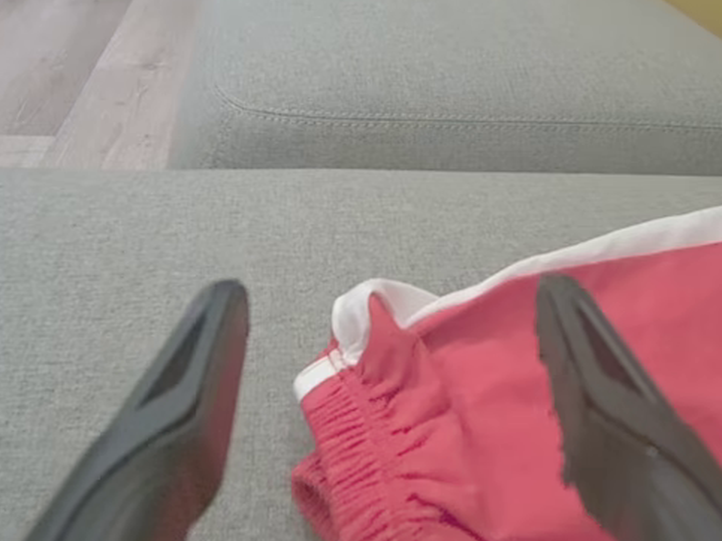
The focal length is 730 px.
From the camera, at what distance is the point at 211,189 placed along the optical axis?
0.374 meters

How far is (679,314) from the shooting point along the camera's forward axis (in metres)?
0.255

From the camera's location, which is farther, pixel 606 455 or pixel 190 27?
pixel 190 27

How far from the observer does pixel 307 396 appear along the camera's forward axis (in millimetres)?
196

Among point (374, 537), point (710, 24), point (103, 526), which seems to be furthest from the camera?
point (710, 24)

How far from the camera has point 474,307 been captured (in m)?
0.223

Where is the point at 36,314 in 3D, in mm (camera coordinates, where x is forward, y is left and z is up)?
(274, 120, -16)

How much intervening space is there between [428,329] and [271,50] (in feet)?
1.448

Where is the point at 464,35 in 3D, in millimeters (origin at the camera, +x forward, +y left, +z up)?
(626, -90, 206)

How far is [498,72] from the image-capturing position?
0.584 metres

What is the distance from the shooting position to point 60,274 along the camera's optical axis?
296 mm

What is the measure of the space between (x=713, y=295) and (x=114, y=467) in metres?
0.245

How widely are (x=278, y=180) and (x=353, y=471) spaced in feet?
0.795

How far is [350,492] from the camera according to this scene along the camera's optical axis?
0.168 meters

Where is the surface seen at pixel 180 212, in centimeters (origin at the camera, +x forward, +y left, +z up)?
(34.5, 8.5, 2.7)

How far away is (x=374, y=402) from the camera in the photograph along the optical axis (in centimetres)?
18.6

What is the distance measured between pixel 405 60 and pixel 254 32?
0.144 metres

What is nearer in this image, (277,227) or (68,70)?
(277,227)

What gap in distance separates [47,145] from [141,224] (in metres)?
0.945

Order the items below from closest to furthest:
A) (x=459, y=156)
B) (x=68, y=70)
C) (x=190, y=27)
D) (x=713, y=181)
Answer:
1. (x=713, y=181)
2. (x=459, y=156)
3. (x=68, y=70)
4. (x=190, y=27)

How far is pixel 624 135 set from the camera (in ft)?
1.871

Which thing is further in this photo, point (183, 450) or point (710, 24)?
point (710, 24)

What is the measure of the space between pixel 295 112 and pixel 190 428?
481mm
